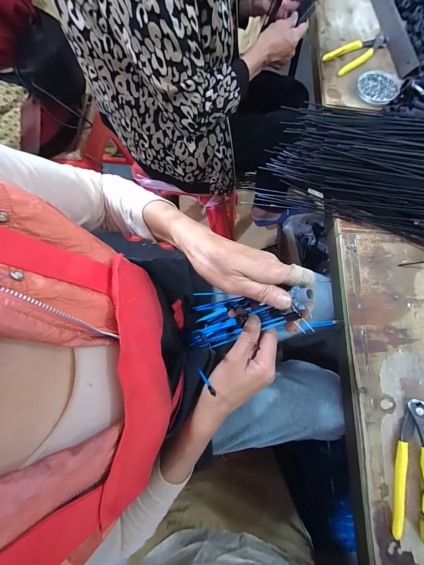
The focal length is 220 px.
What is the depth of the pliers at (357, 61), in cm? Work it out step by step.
Edge pixels: (323, 62), (383, 35)
True size across the line of sight ≈ 15.2 cm
Size in pixels = √((383 − 323)² + (62 − 35)²) = 66 px
Depth = focal length × true size / size in pixels = 220 × 15.2 / 66 = 50.7 cm
